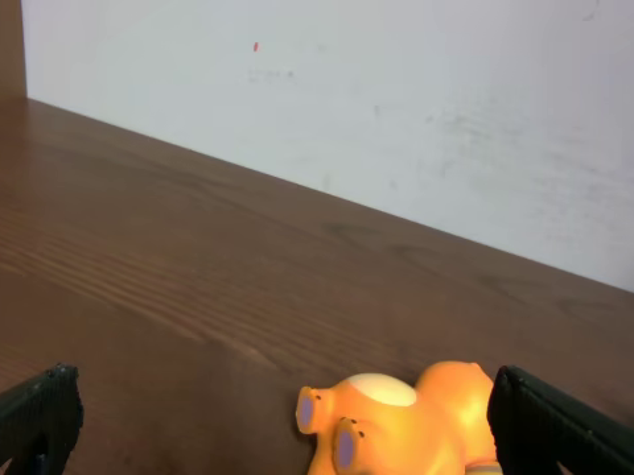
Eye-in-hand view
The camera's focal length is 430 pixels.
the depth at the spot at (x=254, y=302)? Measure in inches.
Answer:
15.0 in.
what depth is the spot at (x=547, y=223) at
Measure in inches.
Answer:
23.6 in.
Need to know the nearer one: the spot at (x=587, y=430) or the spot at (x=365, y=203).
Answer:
The spot at (x=587, y=430).
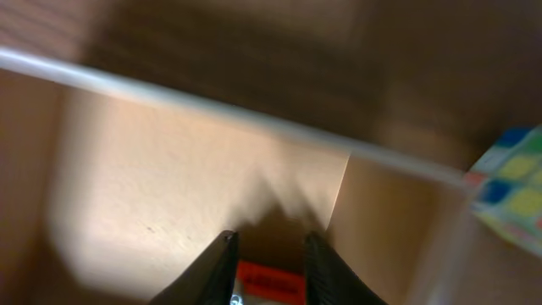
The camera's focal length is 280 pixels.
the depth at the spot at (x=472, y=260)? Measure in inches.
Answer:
7.6 in.
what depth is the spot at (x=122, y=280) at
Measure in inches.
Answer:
7.1 in.
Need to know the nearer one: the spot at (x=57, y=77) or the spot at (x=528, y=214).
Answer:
The spot at (x=528, y=214).
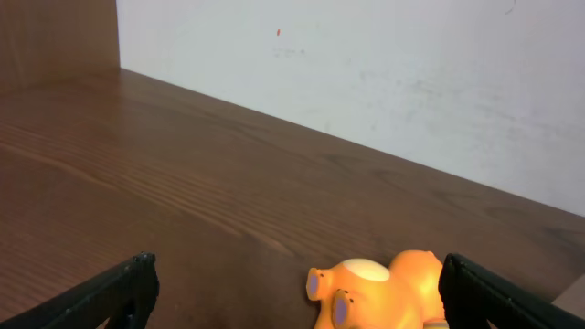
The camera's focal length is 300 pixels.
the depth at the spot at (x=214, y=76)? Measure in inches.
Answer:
24.9 in.
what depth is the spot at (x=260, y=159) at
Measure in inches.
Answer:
18.9 in.
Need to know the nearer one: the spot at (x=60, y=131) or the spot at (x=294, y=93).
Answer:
The spot at (x=60, y=131).
